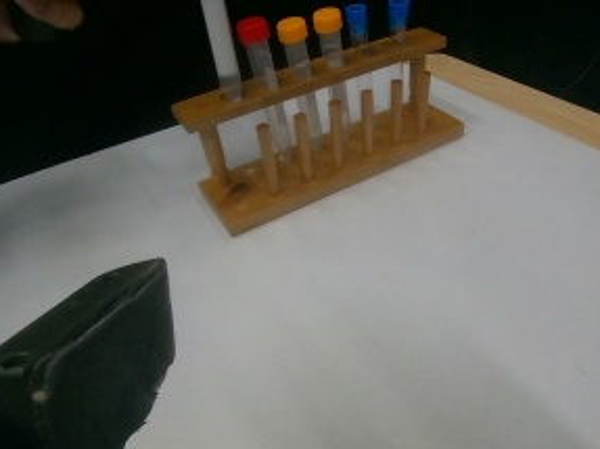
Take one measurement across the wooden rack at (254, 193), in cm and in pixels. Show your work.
Physical size ~ 19.8 cm
Opposite edges: (213, 167), (427, 95)
Size in the image = sqrt((427 - 213)**2 + (167 - 95)**2) = 226 px
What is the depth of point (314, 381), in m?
0.257
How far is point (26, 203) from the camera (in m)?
0.400
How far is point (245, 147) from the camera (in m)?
0.448
